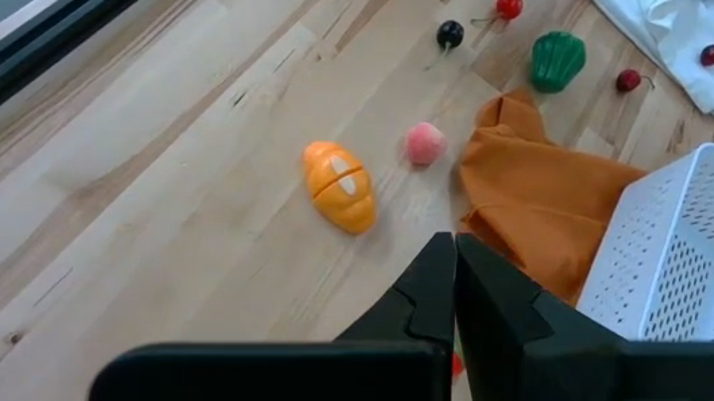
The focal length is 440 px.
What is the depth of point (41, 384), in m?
0.249
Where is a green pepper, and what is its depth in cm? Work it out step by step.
Position in the image: (558, 47)
Endpoints: (558, 31), (558, 91)
Size in the image = 91 - 31 = 60 px
Actual size ≈ 5.3 cm
Distance from the camera = focal length * actual size / size in the image = 440 * 5.3 / 60 = 38.9 cm
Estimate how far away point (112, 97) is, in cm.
30.3
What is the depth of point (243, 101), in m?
0.331
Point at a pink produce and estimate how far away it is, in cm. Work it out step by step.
Position in the image: (425, 139)
Endpoints: (426, 123), (426, 164)
Size in the image = 164 - 123 = 41 px
Actual size ≈ 3.2 cm
Distance from the camera = focal length * actual size / size in the image = 440 * 3.2 / 41 = 34.3 cm
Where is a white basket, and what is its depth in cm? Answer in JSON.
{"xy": [710, 272], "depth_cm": 41.0}
